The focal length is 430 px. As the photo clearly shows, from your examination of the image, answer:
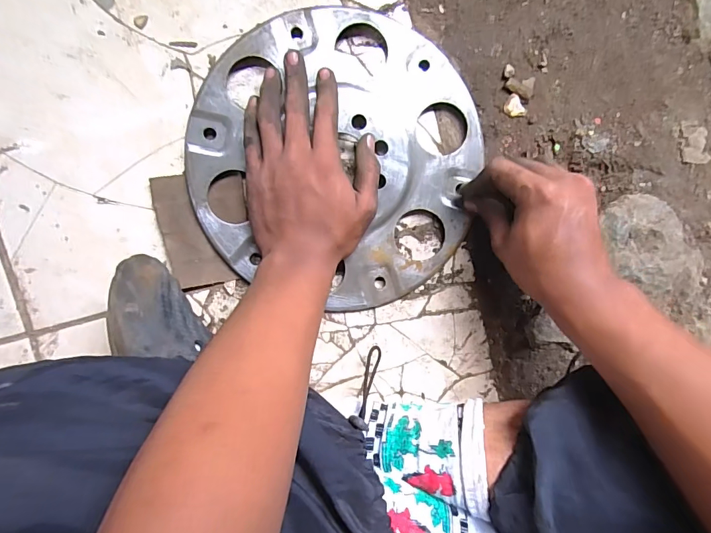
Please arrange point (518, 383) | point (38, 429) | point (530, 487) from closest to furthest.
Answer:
1. point (38, 429)
2. point (530, 487)
3. point (518, 383)

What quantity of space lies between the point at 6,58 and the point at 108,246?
0.171 metres

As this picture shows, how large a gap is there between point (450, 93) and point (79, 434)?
1.230ft

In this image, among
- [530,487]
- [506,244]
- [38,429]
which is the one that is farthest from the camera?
[506,244]

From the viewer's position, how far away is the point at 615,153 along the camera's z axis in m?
0.414

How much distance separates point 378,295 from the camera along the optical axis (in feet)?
1.322

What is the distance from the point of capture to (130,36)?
0.371 metres

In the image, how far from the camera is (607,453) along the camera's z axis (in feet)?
0.924

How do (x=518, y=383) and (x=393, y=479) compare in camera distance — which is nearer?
(x=393, y=479)

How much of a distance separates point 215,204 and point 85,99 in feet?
0.451

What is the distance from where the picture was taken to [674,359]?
0.254m

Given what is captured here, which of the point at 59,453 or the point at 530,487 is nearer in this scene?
the point at 59,453

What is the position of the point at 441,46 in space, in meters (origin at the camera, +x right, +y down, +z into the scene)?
(0.079, -0.202, 0.394)

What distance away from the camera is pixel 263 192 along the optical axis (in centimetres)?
35.2

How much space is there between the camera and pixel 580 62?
0.407m

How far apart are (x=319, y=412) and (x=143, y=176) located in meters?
0.255

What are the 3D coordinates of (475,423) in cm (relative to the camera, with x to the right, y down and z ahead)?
(9.5, 12.5, 33.7)

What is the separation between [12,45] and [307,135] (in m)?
0.255

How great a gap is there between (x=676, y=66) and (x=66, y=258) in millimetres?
595

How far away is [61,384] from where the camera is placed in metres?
0.243

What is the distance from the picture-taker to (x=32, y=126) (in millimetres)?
372

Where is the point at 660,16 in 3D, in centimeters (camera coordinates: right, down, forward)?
(29.4, -24.0, 40.8)

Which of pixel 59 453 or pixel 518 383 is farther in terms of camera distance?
pixel 518 383
